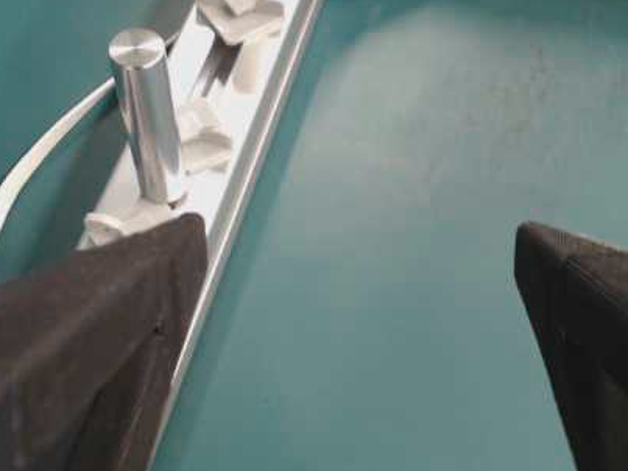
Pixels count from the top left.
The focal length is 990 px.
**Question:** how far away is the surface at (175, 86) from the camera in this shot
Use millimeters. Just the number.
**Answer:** 275

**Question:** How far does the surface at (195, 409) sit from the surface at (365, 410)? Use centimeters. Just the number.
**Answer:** 4.3

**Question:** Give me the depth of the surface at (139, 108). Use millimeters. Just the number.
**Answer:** 225

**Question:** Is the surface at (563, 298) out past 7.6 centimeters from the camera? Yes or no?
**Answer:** Yes

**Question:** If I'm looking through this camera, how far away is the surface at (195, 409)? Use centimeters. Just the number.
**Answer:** 25.4

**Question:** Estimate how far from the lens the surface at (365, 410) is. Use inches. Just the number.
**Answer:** 10.0

